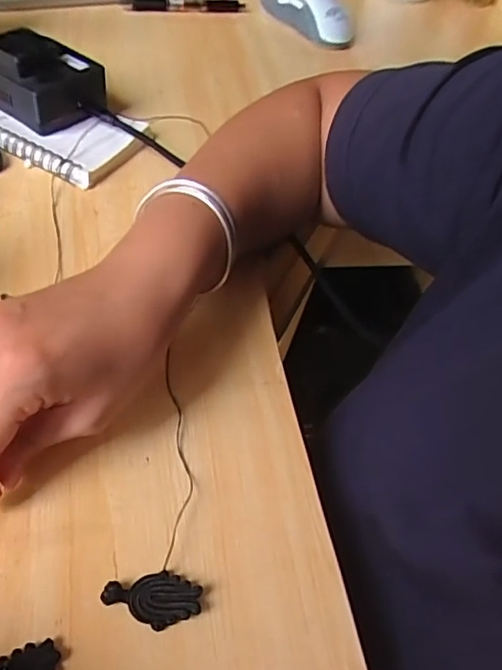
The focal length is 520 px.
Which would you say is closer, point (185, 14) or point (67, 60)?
point (67, 60)

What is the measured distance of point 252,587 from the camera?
0.743 feet

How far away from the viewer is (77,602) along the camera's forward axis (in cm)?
20.7

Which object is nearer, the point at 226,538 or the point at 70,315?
the point at 70,315

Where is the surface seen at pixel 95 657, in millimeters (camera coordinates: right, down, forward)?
(-64, 133, 195)

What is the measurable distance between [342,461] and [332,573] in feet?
0.246

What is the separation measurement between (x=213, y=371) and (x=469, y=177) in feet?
0.528

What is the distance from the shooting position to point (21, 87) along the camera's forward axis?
39.1 cm

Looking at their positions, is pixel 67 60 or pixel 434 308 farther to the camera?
pixel 67 60

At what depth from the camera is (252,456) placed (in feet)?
0.898

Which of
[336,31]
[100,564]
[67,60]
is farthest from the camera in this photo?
[336,31]

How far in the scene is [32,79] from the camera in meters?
0.396

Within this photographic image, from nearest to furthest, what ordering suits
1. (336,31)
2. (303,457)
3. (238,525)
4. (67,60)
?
(238,525), (303,457), (67,60), (336,31)

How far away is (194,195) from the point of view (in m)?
0.286

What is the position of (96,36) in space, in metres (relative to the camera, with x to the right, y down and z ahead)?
(-0.169, -0.313, 0.580)

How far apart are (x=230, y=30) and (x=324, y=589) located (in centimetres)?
61.3

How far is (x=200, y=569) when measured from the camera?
228mm

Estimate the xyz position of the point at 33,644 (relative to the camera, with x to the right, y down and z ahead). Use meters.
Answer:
(-0.089, 0.126, 0.189)

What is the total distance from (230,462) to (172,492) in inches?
1.42

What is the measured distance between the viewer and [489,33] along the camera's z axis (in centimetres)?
80.7

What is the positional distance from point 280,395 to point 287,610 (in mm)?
119

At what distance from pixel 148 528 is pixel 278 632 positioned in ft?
0.244

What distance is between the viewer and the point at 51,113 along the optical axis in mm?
406
